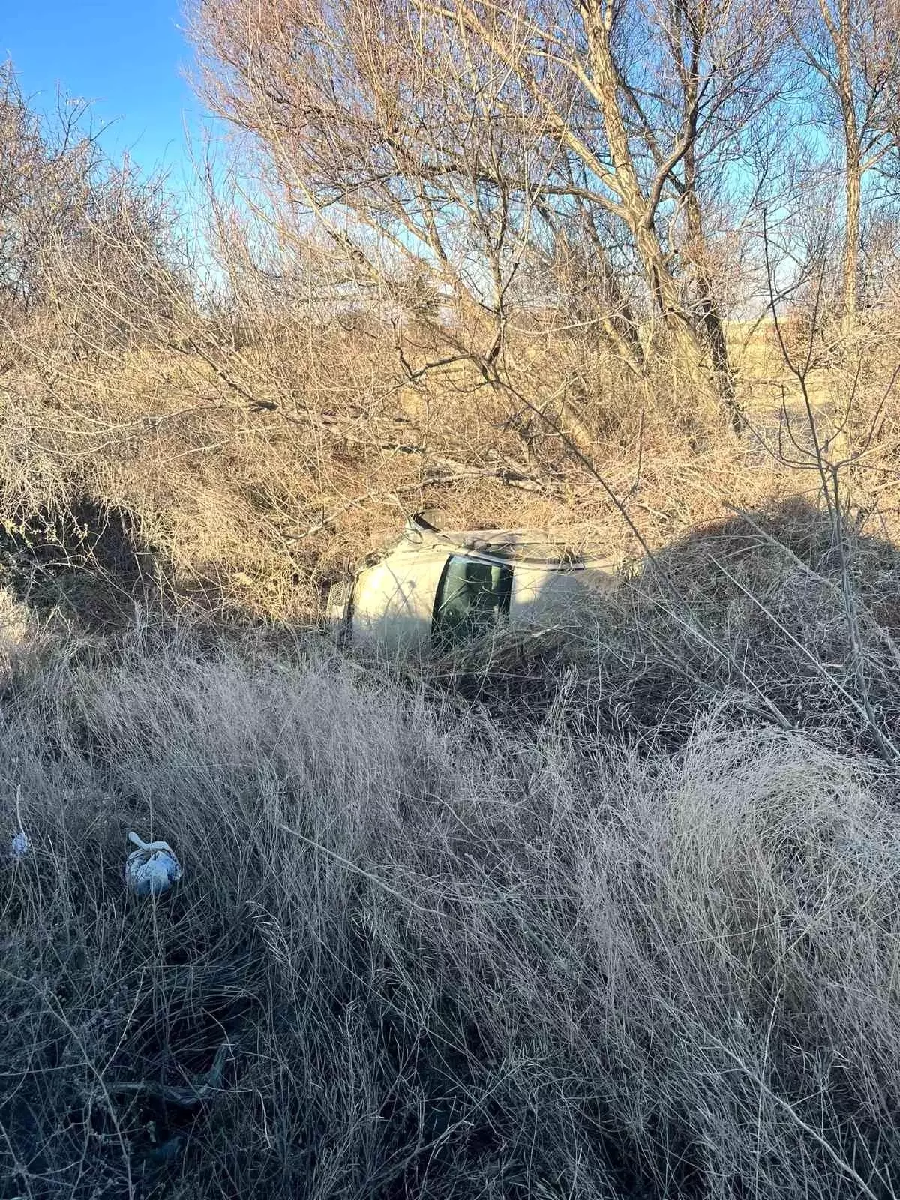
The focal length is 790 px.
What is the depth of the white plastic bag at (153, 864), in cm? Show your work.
Edge pixels: (134, 832), (134, 894)
Actual span ≈ 23.3 cm
Span in the image = 894 - 832 = 62 px
Depth = focal length * actual span / span in the image = 790 * 23.3 / 62 = 296.9 cm
